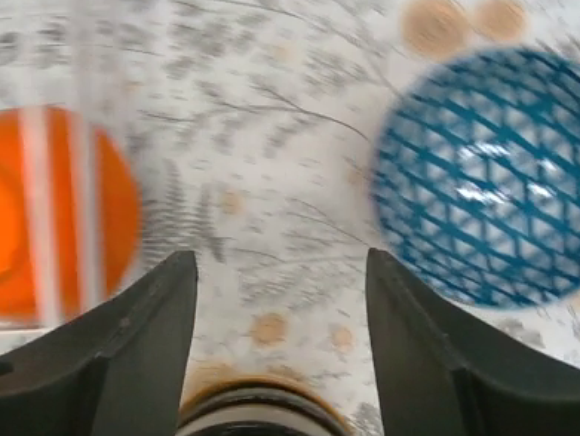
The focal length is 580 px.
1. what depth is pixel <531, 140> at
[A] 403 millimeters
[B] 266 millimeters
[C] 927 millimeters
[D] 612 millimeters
[B] 266 millimeters
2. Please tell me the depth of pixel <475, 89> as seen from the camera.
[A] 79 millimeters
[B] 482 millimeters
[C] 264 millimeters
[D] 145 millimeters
[C] 264 millimeters
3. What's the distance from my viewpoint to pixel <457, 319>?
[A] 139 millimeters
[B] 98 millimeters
[B] 98 millimeters
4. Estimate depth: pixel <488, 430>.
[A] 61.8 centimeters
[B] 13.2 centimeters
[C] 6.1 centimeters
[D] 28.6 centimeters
[C] 6.1 centimeters
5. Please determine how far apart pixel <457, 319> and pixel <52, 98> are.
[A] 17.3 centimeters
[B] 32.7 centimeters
[B] 32.7 centimeters
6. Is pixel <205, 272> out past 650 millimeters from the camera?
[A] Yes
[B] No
[B] No
